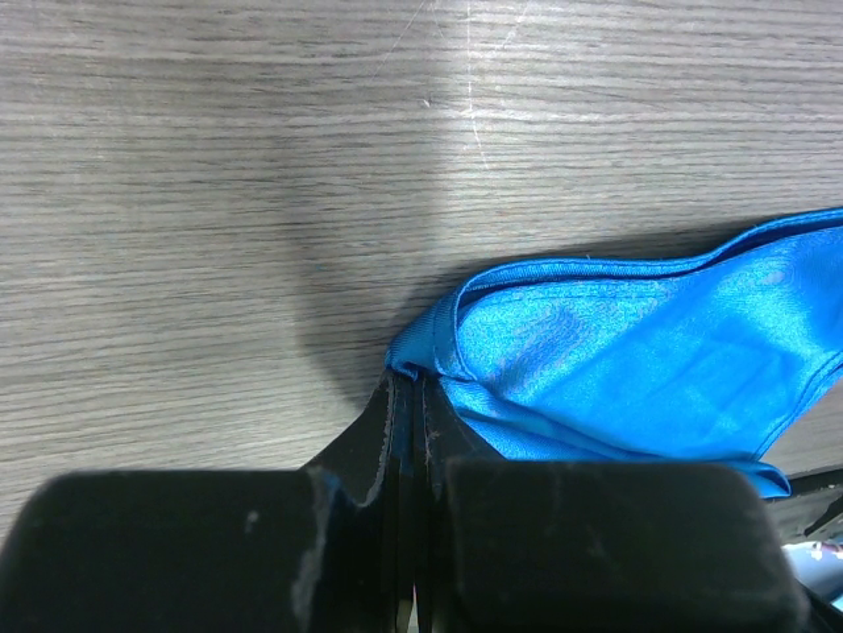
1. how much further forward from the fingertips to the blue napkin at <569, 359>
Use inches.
0.5 inches
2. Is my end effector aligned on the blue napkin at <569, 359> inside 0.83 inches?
no
